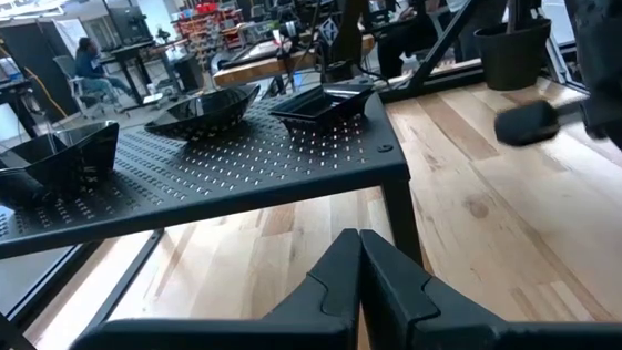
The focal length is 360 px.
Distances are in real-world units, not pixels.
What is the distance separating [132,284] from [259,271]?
153 millimetres

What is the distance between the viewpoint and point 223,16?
348.3cm

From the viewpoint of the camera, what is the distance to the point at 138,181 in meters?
0.269

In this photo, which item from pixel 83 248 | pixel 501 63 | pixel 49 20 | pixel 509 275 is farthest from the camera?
pixel 49 20

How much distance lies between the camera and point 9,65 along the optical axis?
134.73 inches

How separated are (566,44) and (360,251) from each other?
0.808 meters

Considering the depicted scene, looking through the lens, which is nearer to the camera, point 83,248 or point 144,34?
point 83,248

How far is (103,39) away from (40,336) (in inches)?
153.04

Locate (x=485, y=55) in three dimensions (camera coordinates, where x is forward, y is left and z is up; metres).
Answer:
(0.649, -0.321, 0.220)

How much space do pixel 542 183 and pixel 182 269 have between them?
1.313ft

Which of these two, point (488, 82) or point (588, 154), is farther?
point (488, 82)

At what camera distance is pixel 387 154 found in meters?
0.203

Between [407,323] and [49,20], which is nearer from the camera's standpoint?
[407,323]

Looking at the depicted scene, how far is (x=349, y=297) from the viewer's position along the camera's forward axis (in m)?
0.064

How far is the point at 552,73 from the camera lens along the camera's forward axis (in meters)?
0.622

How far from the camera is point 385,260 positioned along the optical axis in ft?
0.266

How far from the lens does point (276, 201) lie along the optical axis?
0.202 m

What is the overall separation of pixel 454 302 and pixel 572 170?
15.78 inches

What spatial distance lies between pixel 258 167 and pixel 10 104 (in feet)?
14.767

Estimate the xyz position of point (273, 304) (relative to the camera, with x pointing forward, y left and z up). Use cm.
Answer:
(31.6, 3.3, -11.4)

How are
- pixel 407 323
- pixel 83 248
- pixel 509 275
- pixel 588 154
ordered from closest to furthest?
pixel 407 323
pixel 509 275
pixel 588 154
pixel 83 248

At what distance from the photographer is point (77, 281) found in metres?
0.437

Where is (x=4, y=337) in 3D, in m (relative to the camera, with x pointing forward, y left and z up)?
(0.286, 0.237, -0.127)
